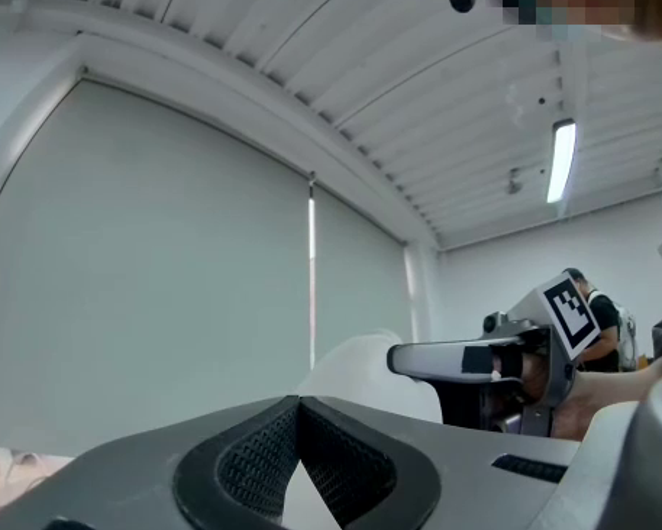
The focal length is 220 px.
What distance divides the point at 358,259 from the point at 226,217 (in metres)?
1.21

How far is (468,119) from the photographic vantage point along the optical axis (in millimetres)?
1578

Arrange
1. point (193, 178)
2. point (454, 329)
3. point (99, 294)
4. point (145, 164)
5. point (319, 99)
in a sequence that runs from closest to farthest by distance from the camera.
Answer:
point (99, 294), point (145, 164), point (193, 178), point (319, 99), point (454, 329)

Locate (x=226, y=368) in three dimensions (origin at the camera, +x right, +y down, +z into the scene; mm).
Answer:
(-470, 476, 858)

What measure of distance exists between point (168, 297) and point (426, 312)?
102.86 inches

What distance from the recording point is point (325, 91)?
1381 mm

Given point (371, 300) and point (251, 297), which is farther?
point (371, 300)

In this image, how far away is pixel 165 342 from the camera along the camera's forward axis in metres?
0.69

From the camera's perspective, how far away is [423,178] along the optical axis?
89.53 inches

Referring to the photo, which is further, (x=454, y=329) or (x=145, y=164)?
(x=454, y=329)

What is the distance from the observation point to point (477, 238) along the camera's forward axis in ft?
10.34

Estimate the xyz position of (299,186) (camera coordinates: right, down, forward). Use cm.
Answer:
(-22.8, -60.2, 161.7)

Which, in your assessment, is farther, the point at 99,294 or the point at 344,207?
the point at 344,207

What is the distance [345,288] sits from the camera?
1.70 metres

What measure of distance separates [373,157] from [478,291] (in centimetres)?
246.8

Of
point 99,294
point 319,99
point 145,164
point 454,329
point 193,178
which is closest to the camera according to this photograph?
point 99,294

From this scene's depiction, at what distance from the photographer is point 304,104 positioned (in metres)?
1.45

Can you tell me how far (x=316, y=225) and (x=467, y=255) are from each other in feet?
9.12

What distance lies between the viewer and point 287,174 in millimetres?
1554

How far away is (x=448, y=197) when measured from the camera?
257.1cm

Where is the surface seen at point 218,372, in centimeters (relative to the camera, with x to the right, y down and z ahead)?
(-49.7, 48.3, 82.0)

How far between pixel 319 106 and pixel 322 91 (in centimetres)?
11.9

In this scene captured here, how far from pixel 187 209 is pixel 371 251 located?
168.2 cm
